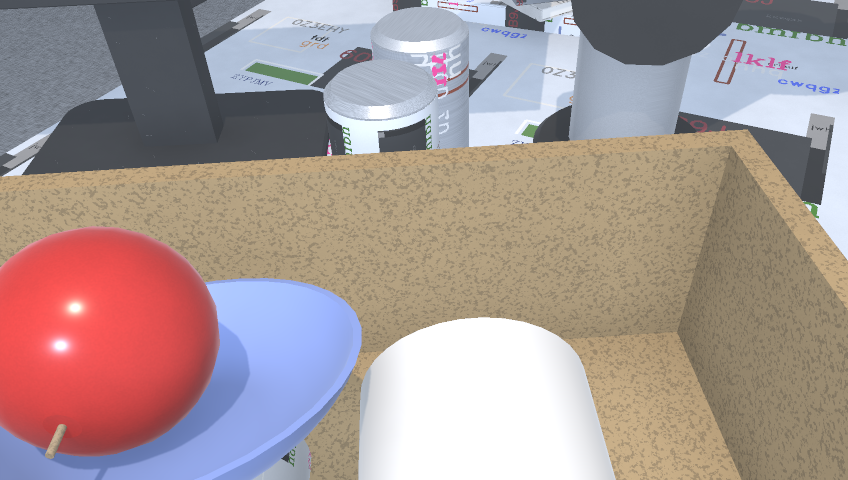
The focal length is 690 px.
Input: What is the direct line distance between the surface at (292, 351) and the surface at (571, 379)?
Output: Around 10.9 centimetres.
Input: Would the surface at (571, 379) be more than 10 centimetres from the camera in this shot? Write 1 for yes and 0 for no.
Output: 1
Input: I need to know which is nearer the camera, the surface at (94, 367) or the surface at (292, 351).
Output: The surface at (94, 367).
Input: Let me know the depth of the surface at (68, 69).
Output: Around 269.5 centimetres.
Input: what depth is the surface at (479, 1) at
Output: Around 68.0 centimetres.
